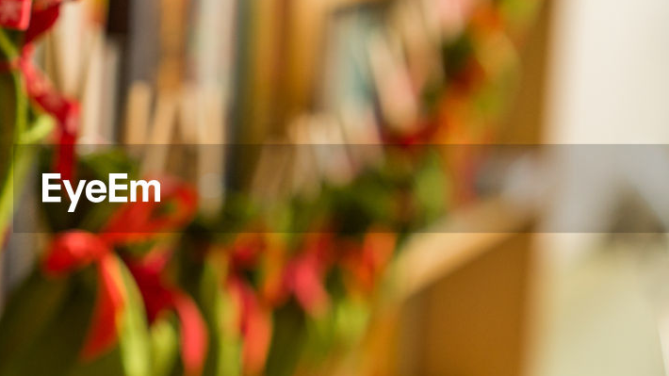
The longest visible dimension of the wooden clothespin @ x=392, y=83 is 0.070m.
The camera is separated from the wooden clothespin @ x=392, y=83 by 1.192m.
